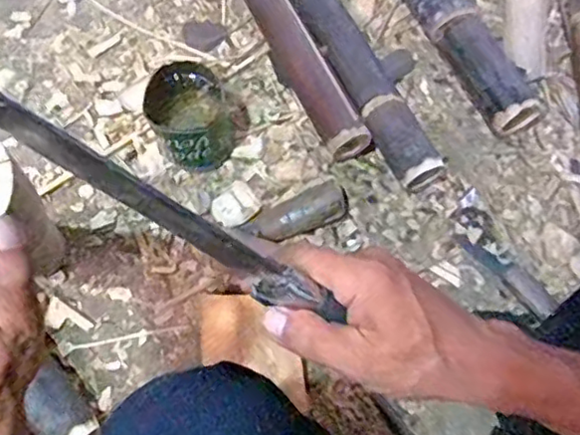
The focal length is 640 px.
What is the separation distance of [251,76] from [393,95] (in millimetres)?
204

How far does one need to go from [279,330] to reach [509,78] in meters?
0.598

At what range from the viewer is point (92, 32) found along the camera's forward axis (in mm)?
902

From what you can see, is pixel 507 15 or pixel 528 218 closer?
pixel 528 218

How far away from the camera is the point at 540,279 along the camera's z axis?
81.8cm

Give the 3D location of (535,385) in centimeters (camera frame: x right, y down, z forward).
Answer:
(13.3, 9.1, 36.5)

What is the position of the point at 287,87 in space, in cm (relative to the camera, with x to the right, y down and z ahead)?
(-0.5, -18.3, 88.1)

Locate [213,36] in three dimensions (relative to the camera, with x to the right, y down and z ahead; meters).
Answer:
(-0.112, -0.262, 0.901)

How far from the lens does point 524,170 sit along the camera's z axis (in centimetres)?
86.7

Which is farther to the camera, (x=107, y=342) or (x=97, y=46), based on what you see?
(x=97, y=46)

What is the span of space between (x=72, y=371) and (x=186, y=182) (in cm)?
27.5

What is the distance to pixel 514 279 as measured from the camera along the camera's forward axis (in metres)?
0.808

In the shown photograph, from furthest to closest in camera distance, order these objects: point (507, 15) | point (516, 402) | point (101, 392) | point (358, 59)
point (507, 15)
point (358, 59)
point (101, 392)
point (516, 402)

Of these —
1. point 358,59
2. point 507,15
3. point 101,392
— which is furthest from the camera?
point 507,15

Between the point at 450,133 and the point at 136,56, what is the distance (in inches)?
17.93

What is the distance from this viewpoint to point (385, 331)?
0.356 metres

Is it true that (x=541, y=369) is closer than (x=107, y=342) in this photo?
Yes

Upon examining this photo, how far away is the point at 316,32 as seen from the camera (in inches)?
33.63

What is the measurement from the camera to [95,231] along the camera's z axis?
81.3 centimetres

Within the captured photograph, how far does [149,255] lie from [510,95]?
1.650ft

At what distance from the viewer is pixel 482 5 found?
37.27 inches

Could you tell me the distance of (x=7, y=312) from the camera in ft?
1.073

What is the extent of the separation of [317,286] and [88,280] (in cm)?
50.8
